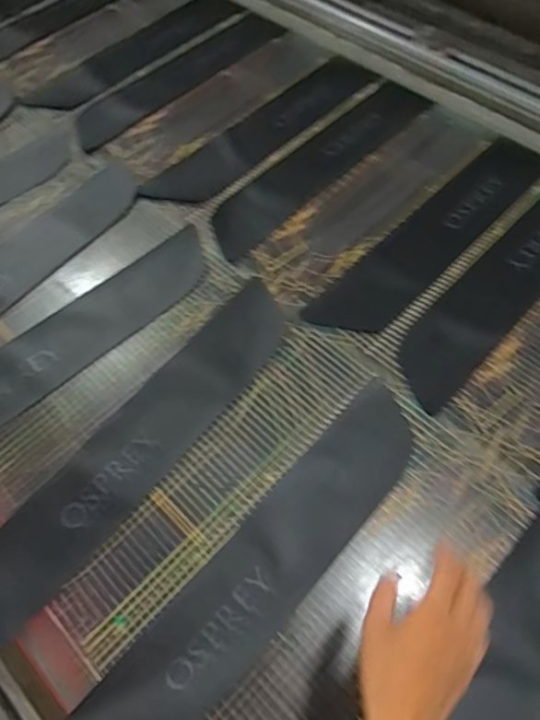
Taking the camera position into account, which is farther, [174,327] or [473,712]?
[174,327]

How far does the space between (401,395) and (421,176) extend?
0.44 meters

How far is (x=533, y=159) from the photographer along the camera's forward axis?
1.00 m

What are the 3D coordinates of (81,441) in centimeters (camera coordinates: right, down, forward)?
(-24.7, 10.7, 72.8)

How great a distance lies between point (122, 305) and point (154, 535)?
349mm

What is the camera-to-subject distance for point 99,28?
1.26 meters

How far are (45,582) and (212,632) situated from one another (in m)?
0.20

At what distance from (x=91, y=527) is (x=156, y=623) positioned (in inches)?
5.47

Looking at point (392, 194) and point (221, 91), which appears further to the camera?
point (221, 91)

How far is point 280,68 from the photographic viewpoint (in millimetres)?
1161

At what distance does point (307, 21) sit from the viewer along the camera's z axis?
4.092 feet

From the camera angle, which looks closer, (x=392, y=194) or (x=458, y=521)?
(x=458, y=521)

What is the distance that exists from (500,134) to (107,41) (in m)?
0.87

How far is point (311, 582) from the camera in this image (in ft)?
2.06

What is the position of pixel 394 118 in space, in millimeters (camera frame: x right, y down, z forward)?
(239, -462, 1059)

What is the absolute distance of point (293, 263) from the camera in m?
0.88

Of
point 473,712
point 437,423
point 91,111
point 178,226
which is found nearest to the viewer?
point 473,712

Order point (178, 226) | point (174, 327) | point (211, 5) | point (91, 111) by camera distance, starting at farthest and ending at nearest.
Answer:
1. point (211, 5)
2. point (91, 111)
3. point (178, 226)
4. point (174, 327)

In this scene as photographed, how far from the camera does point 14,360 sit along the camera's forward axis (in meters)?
0.79

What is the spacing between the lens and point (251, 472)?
2.302 ft

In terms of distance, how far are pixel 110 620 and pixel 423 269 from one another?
650mm

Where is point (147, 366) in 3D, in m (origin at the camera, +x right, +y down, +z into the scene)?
(-0.174, 0.010, 0.789)

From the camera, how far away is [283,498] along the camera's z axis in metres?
0.68
